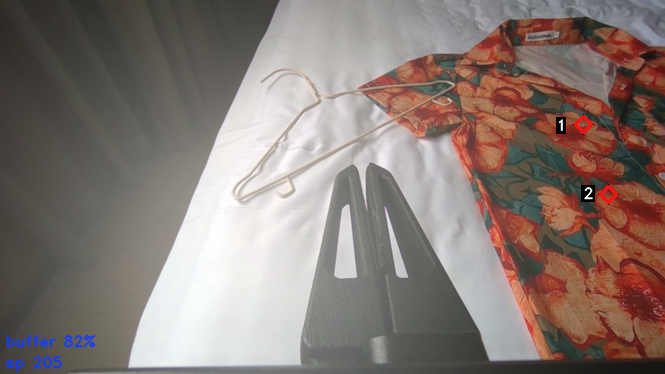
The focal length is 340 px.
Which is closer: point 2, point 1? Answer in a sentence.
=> That would be point 2.
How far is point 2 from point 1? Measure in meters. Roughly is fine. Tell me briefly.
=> Around 0.14 m.
